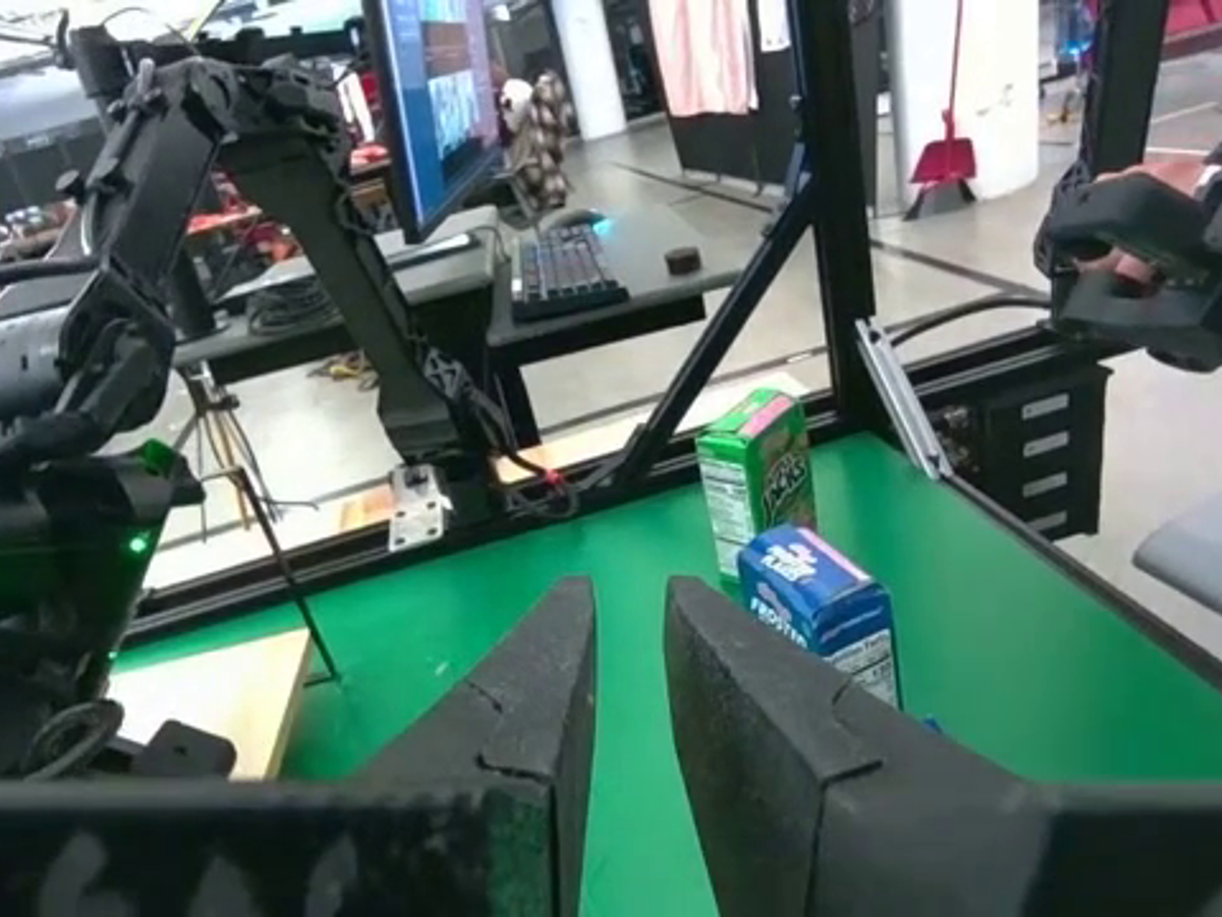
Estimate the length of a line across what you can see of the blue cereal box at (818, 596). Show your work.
True size ≈ 8.3 cm
Edges: (743, 547), (892, 645)
Apparent size = √((892 - 743)² + (645 - 547)²) = 178 px
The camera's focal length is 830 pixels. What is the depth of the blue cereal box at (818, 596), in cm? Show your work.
Depth = focal length · true size / apparent size = 830 · 8.3 / 178 = 38.7 cm
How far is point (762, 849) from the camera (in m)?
0.070
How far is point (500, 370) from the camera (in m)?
1.131
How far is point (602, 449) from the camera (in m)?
0.841
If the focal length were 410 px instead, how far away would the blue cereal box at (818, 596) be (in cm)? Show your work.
Depth = focal length · true size / apparent size = 410 · 8.3 / 178 = 19.1 cm
